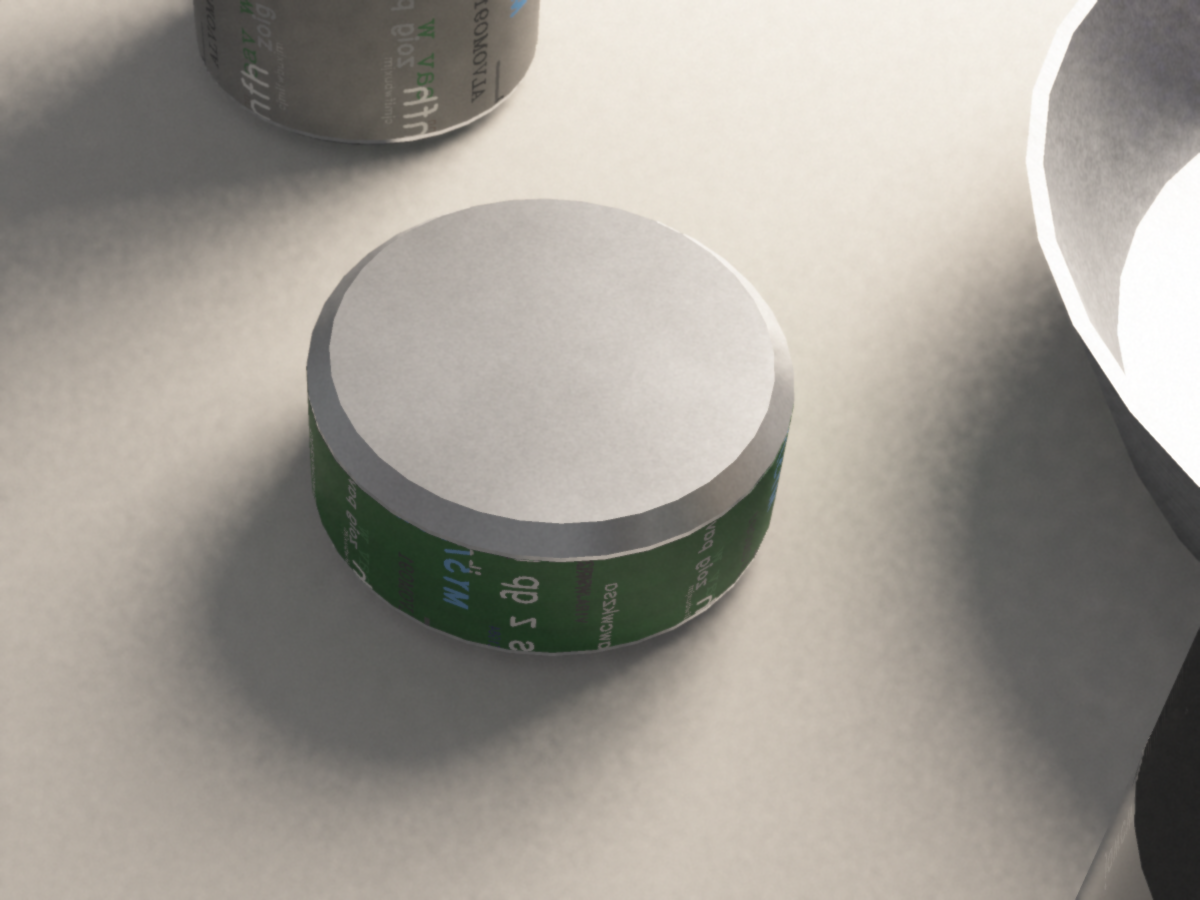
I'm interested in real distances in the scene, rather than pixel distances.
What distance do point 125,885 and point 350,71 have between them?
6.93 inches

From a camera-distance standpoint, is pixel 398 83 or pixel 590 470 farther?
pixel 398 83

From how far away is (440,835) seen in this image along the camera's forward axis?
0.363 m

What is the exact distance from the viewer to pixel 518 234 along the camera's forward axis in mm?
405

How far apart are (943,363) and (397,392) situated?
11.9 cm

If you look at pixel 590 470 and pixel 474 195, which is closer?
pixel 590 470

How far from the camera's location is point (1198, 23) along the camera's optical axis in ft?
1.552

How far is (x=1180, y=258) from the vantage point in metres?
0.459

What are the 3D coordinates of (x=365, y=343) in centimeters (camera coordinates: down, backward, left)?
(-1.8, -38.5, 4.0)

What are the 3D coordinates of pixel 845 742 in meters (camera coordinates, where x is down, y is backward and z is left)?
(0.050, -0.380, -0.042)

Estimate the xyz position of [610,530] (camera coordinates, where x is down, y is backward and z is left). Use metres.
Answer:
(0.013, -0.363, -0.002)

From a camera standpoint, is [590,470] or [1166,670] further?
[1166,670]

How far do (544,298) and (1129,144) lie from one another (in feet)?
0.458

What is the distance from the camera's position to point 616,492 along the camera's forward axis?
367 millimetres

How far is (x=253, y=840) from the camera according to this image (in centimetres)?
36.0

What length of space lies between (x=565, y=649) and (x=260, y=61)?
14.9 centimetres

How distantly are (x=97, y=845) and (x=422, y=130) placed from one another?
0.572 ft

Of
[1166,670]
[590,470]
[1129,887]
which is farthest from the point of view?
[1166,670]

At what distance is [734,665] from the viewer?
1.276ft

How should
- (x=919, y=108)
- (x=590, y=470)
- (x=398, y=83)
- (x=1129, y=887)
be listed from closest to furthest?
(x=1129, y=887)
(x=590, y=470)
(x=398, y=83)
(x=919, y=108)

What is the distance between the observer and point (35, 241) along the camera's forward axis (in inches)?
17.53

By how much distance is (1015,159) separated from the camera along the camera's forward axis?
0.482 metres

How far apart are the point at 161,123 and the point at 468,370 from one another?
125 millimetres
